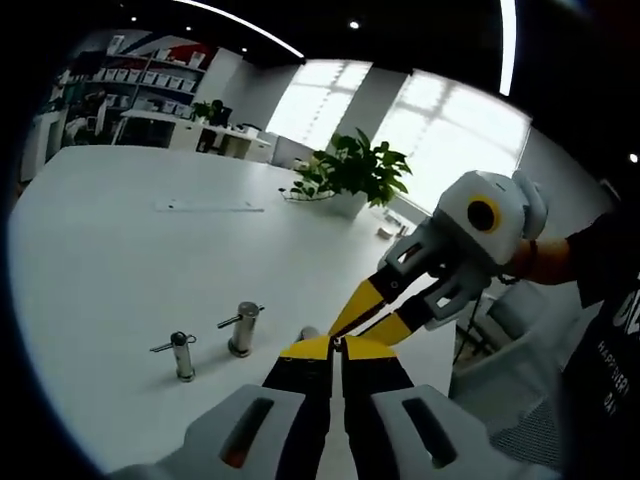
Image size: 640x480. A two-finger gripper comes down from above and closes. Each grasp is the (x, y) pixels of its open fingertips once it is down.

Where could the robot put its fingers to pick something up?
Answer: [[228, 316], [259, 343]]

